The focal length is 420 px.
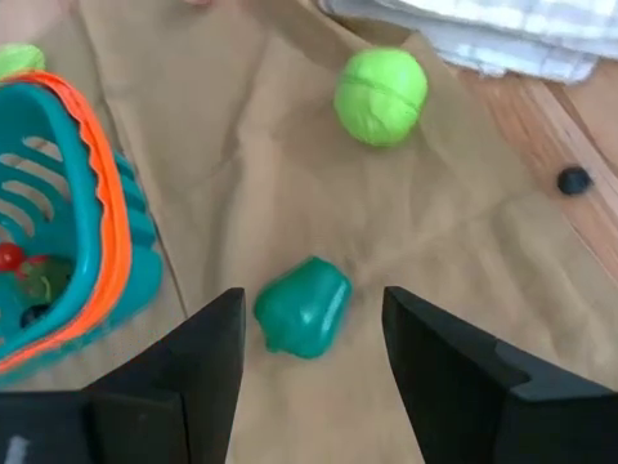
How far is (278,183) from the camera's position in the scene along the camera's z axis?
27.5 cm

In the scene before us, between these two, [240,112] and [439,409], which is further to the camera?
[240,112]

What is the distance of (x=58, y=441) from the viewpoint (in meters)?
0.035

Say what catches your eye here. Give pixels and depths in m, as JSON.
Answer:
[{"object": "dark green pepper", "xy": [303, 309], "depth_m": 0.216}, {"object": "light green ball", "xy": [380, 94], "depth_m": 0.225}]

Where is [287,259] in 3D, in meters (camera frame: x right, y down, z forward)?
(-0.014, 0.017, 0.265)

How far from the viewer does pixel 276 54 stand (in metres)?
0.290

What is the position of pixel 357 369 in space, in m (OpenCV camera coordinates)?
(0.027, 0.079, 0.243)

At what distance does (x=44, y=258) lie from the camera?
30.7 cm

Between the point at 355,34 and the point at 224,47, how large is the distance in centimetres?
10.0

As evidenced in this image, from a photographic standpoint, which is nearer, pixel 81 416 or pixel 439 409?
pixel 81 416

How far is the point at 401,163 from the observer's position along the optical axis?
0.832ft

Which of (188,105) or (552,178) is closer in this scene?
(552,178)

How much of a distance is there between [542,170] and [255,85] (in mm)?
185

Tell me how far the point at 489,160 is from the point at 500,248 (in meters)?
0.049

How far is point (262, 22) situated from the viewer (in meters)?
0.299

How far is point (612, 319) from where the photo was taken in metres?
0.212

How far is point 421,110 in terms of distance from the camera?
0.833 feet

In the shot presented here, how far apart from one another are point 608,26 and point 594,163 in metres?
0.066
